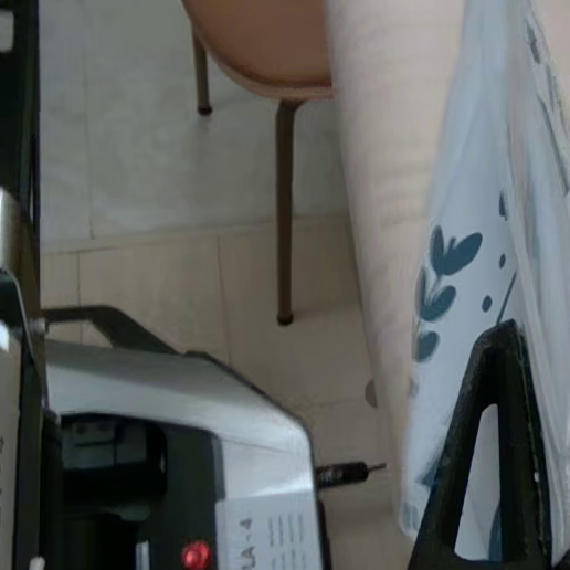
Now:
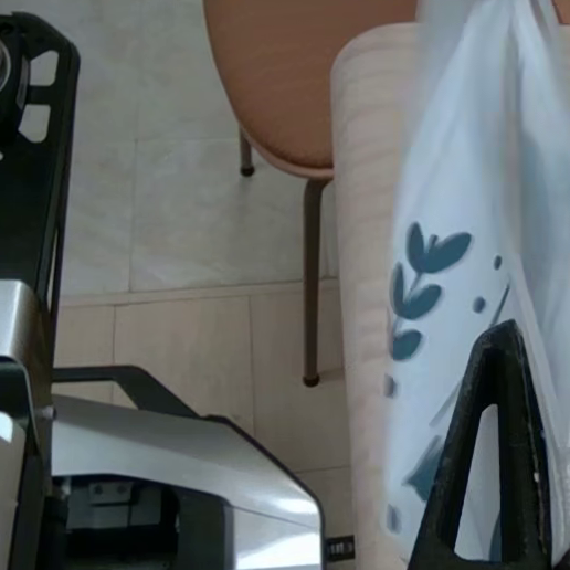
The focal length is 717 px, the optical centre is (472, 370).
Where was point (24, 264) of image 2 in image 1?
[4, 172]
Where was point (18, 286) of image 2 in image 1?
[0, 194]
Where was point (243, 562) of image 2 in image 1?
[235, 492]
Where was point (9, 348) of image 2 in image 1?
out of view
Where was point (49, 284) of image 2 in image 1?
[29, 196]
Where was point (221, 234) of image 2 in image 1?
[183, 176]
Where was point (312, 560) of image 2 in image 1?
[304, 487]
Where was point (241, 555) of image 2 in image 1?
[232, 485]
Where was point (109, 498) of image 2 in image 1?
[93, 438]
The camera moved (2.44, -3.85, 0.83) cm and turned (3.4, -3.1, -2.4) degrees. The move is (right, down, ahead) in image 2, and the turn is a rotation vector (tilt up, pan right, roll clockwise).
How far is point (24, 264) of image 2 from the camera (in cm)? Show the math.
In image 1: (4, 172)
Lens distortion: too large to triangulate
Depth by eye: about 45.0 cm
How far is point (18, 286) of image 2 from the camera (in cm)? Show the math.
In image 1: (0, 194)
Lens distortion: too large to triangulate
Depth by eye: about 43.6 cm
